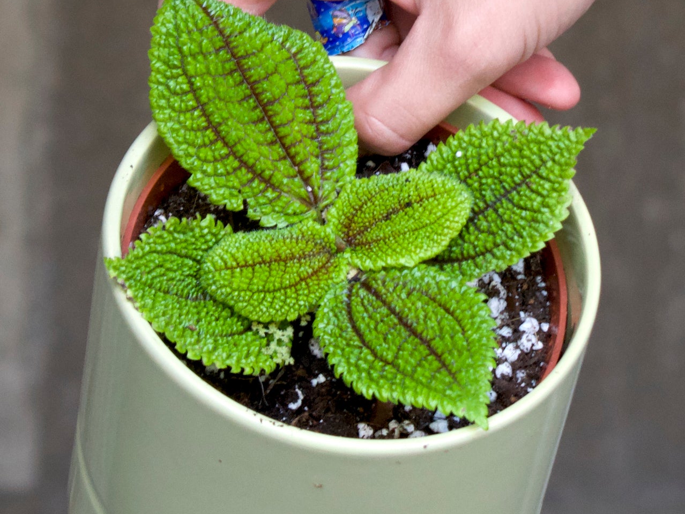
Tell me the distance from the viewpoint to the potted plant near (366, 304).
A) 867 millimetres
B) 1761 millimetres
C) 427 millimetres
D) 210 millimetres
C
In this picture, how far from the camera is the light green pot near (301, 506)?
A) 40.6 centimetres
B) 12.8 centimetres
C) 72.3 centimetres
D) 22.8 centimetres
A
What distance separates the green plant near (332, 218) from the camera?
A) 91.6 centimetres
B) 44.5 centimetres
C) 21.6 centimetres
B
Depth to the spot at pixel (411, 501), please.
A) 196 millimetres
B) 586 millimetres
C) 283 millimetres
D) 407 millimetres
D
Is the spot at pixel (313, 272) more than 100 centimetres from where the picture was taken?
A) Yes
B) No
B
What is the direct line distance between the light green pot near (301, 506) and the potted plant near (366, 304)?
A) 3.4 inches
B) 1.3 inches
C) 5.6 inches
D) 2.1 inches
D
